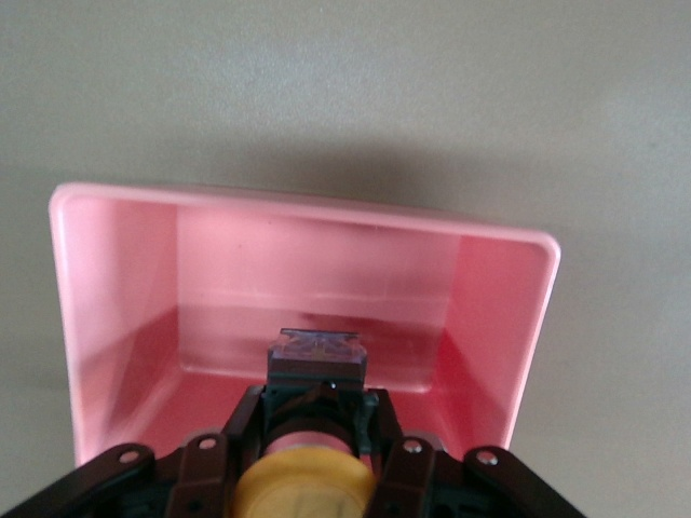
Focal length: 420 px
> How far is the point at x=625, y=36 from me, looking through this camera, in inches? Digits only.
6.7
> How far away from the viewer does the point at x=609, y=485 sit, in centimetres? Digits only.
23.4
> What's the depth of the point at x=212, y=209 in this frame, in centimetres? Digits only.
18.2
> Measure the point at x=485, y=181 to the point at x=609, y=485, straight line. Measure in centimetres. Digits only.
19.1
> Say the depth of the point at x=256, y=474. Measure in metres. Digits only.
0.098
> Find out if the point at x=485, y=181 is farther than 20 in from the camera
No
